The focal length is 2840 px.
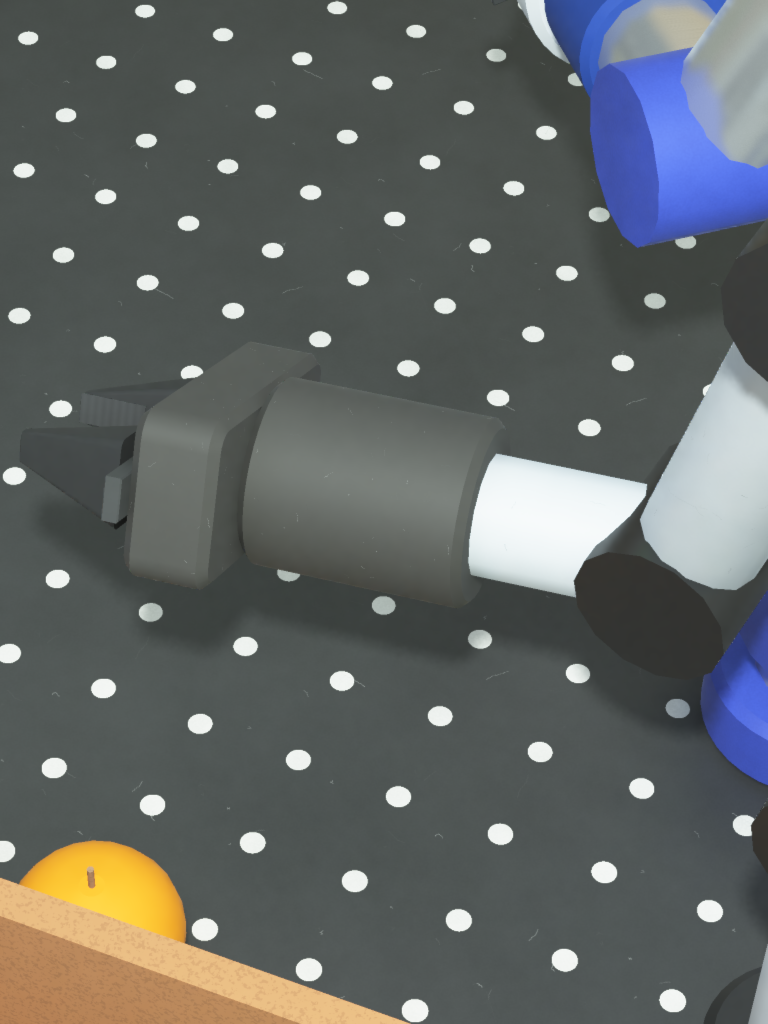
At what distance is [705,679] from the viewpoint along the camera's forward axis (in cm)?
111.2

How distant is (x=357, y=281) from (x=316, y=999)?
460 mm

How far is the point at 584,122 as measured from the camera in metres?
1.354

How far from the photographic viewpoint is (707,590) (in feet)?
2.951

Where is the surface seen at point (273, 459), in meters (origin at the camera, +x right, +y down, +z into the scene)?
(-0.036, -0.017, 0.936)

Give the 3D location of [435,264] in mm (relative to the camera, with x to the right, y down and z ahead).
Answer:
(23, -112, 1289)

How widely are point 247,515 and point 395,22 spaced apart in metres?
0.520

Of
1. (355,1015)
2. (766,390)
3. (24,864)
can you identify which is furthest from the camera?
(24,864)

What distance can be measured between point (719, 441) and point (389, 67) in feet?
1.974

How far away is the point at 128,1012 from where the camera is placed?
93.1cm

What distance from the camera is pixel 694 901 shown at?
3.509 feet

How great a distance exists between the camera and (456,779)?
1103 millimetres

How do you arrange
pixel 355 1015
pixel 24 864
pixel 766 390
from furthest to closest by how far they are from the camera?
1. pixel 24 864
2. pixel 355 1015
3. pixel 766 390

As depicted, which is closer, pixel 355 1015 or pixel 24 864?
pixel 355 1015

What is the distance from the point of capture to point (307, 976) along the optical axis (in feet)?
3.424

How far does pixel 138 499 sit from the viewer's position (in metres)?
0.923

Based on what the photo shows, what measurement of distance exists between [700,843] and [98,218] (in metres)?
0.422

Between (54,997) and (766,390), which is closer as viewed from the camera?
(766,390)

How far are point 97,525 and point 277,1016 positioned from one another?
1.102 feet

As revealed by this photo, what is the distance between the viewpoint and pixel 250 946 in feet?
3.449

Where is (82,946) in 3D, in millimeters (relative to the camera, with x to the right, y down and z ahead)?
(-97, 139, 911)

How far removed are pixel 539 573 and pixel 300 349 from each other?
1.125ft
